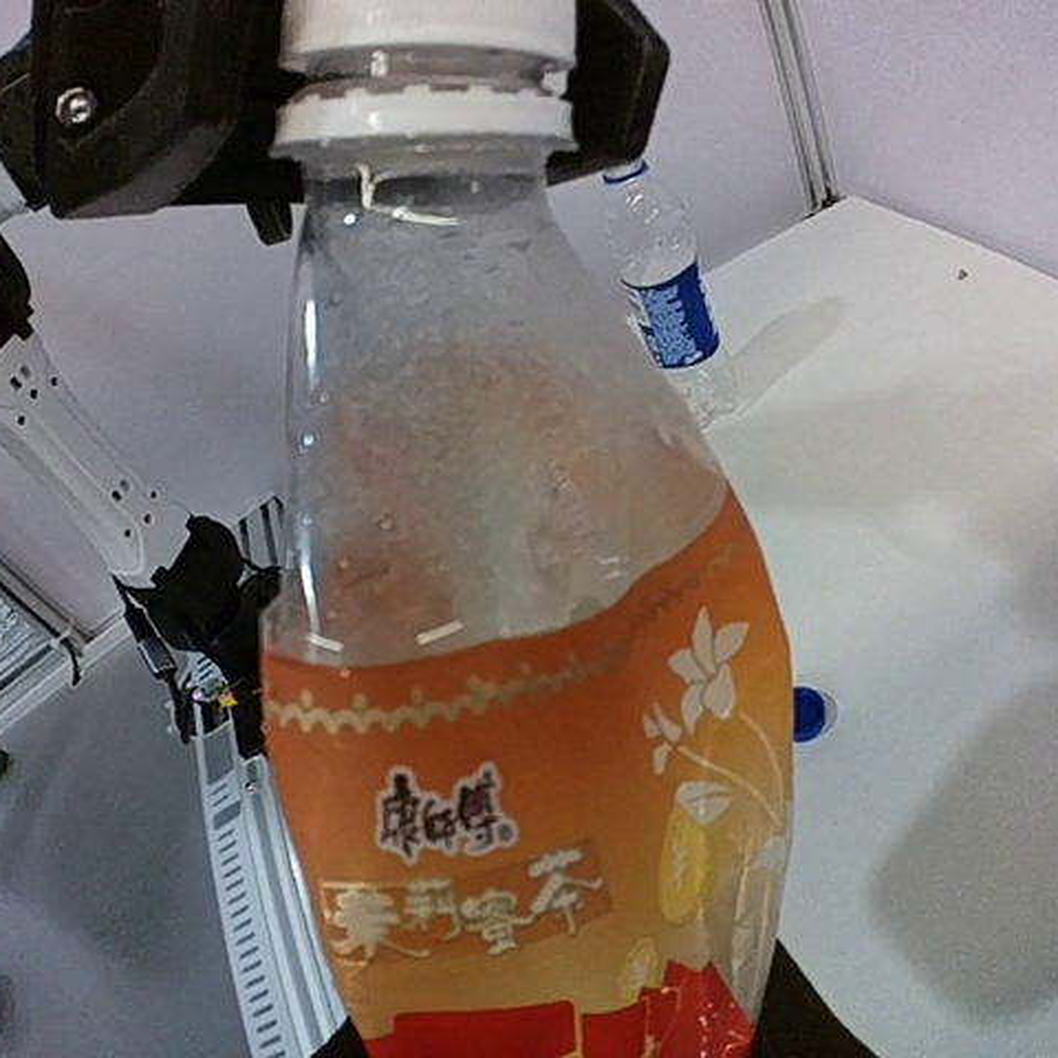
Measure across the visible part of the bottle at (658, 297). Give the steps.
True size ≈ 5.1 cm
Endpoints: (634, 305), (702, 285)
Size in the image = √((702 − 634)² + (305 − 285)²) = 71 px
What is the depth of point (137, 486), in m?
0.454
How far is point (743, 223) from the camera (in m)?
0.828
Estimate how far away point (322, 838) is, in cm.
5.0
